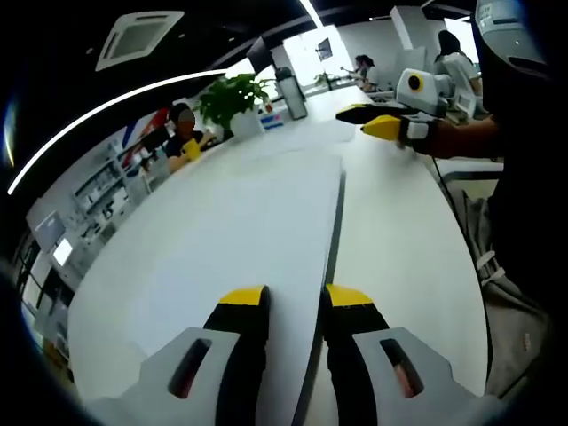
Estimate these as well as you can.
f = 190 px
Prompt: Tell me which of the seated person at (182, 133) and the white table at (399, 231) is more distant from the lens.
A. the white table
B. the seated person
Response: B

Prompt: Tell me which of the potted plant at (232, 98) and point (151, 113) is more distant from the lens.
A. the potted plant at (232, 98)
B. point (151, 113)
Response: B

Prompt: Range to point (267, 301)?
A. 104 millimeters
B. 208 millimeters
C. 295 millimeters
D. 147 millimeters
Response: A

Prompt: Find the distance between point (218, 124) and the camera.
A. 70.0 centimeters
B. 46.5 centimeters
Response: A

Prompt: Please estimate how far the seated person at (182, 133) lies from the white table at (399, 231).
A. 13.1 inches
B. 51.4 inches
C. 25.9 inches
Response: B

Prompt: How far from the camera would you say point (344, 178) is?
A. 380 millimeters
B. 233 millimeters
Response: B

